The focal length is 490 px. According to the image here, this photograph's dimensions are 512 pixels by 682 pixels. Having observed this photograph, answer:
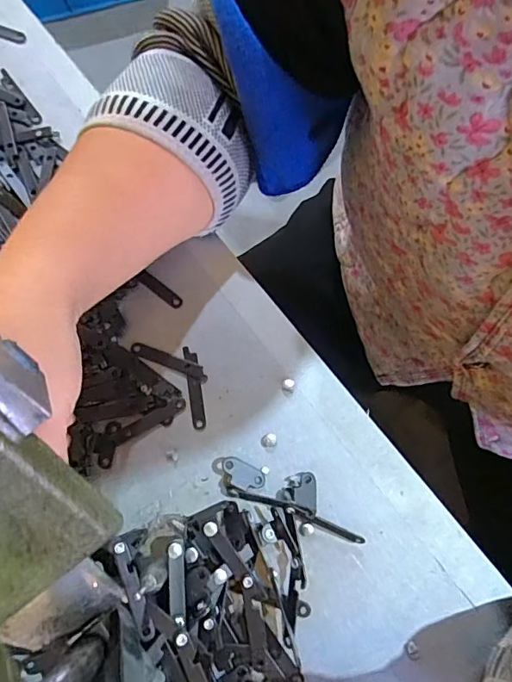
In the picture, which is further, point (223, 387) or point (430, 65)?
point (223, 387)

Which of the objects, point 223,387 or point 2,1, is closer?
point 223,387

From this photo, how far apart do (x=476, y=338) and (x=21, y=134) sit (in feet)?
1.130

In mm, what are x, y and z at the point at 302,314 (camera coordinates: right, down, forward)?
(49, -28, 521)

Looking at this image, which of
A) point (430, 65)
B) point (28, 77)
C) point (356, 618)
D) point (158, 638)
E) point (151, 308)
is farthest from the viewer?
point (28, 77)

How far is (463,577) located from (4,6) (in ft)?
1.743

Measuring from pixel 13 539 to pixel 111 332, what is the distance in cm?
20.8

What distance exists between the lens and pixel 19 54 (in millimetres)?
377

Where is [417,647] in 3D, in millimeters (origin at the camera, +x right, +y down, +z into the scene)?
(95, 180, 285)

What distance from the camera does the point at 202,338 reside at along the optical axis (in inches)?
12.88

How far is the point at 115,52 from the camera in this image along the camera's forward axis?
4.538ft

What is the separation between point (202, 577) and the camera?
27.7 centimetres

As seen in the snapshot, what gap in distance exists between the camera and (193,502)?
0.996 feet

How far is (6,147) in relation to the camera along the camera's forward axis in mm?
353

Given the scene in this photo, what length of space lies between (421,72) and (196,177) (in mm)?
135

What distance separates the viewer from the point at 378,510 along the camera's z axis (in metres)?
0.303

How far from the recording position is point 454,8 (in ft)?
0.602

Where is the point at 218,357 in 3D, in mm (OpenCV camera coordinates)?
(-25, 11, 324)

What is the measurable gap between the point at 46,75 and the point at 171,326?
0.731 ft

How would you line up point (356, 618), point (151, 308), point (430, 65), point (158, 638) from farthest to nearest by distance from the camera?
point (151, 308) > point (356, 618) > point (158, 638) > point (430, 65)

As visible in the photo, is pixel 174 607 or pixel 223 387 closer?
pixel 174 607

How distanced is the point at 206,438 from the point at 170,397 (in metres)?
0.035

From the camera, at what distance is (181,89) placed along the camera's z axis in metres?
0.283
